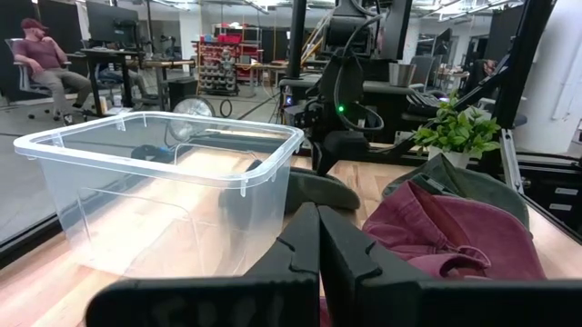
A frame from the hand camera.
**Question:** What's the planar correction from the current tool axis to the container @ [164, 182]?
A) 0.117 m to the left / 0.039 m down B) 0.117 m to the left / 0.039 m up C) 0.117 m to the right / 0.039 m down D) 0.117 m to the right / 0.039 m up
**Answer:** A

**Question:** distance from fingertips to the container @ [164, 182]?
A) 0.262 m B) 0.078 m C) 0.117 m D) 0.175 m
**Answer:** D

